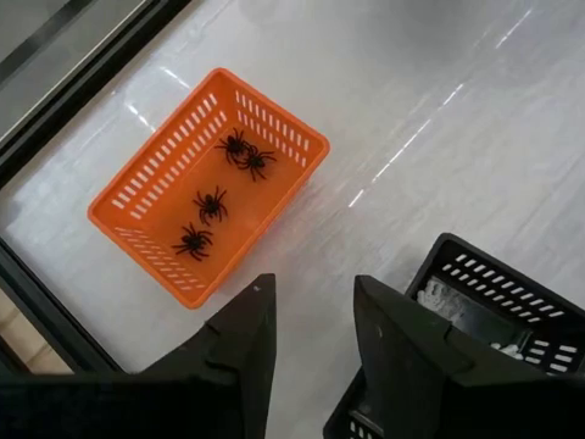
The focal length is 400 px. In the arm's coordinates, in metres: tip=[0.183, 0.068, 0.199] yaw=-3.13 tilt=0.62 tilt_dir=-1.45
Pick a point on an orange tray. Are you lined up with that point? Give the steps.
Orange tray: at (150, 189)
Going straight down, the gripper lands at: (314, 318)
Gap right in the image ≈ -0.130 m
Gap up in the image ≈ 0.102 m
Image right, in the arm's axes = (cos(yaw), sin(yaw)) = (cos(-3.13), sin(-3.13)) = (-1.000, -0.012)
Image up, in the arm's axes = (-sin(yaw), cos(yaw)) = (0.012, -1.000)
Move = gap right * image right + gap up * image up = -0.130 * (-1.000, -0.012) + 0.102 * (0.012, -1.000) = (0.131, -0.100) m
Goal = tip + move = (0.183, 0.068) + (0.131, -0.100) = (0.314, -0.032) m
Length of the move = sqrt(0.131^2 + (-0.100)^2) = 0.165 m
Lined up (within 0.02 m)? 0.165 >= 0.02, so no
